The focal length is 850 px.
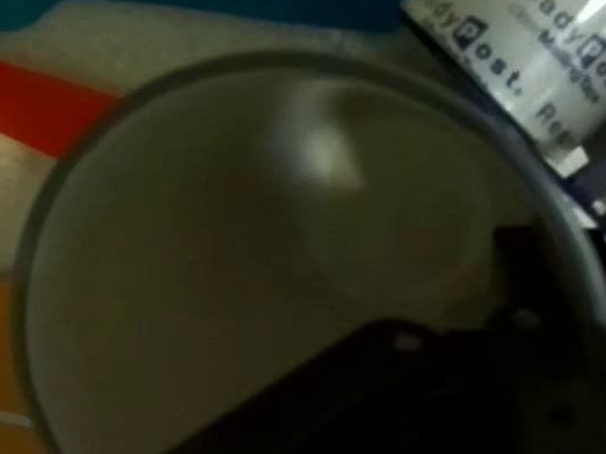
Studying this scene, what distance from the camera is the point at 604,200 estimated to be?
15.7 cm

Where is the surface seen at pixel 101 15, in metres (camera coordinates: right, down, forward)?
(-0.052, -0.055, 0.225)

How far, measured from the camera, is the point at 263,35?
0.220 metres

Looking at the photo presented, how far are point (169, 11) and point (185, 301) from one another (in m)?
0.076

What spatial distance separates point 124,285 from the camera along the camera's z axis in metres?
0.195

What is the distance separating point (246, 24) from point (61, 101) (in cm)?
5.3

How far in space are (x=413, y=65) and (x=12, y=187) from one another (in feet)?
0.378

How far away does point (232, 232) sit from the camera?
0.674 feet

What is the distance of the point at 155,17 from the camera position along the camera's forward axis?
0.731ft

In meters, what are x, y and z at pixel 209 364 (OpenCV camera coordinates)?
(-0.022, 0.032, 0.205)

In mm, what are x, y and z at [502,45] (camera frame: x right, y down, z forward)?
(39, -35, 161)

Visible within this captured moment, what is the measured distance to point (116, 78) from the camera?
0.229m

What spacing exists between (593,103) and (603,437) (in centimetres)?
8.7

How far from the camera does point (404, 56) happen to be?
0.213m

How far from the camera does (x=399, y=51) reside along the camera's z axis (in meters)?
0.214

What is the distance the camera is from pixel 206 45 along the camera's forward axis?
0.731 ft
